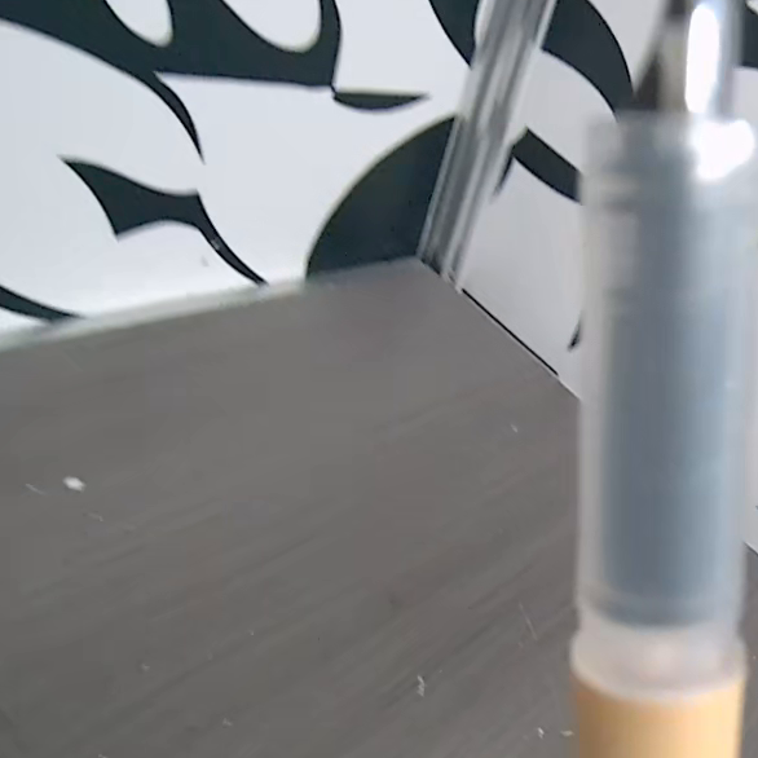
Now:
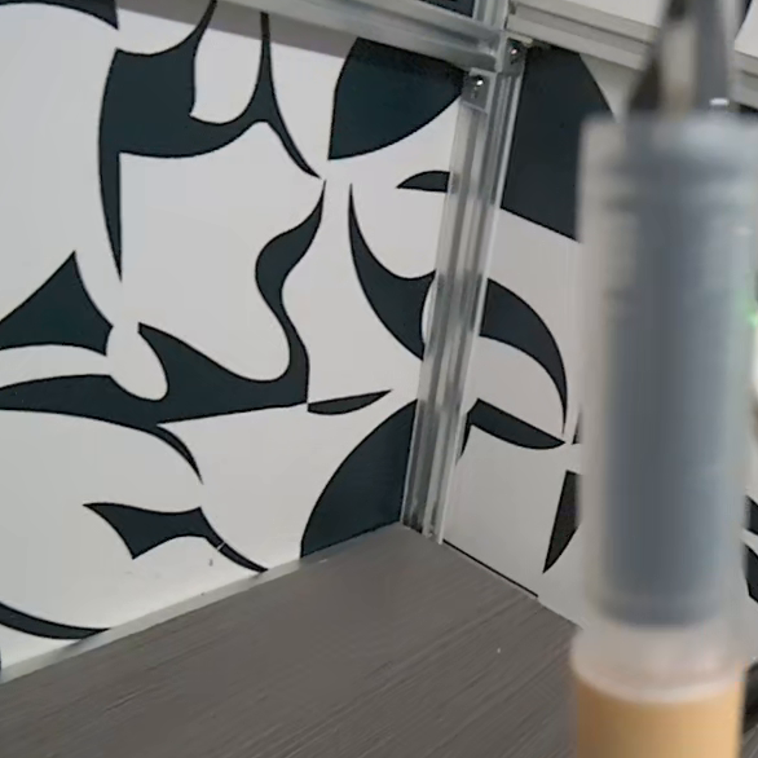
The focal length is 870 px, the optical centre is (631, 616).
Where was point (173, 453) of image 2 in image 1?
[172, 116]
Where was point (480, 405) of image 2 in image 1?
[528, 137]
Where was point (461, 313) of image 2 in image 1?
[524, 16]
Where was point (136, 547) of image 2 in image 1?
[119, 224]
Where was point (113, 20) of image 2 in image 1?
out of view
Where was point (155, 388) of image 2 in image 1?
[157, 27]
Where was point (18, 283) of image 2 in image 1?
out of view
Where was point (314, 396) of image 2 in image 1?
[342, 82]
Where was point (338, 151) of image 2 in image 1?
out of view
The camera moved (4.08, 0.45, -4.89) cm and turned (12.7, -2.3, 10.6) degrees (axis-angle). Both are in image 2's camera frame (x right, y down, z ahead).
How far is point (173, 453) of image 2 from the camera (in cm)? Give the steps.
Same point in image 1: (172, 116)
Lens distortion: small, but non-square pixels can throw off triangulation
Depth by eye ~ 65.4 cm
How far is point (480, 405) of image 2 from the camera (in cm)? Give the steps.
Same point in image 1: (528, 137)
Lens distortion: small, but non-square pixels can throw off triangulation
Depth by eye ~ 87.9 cm
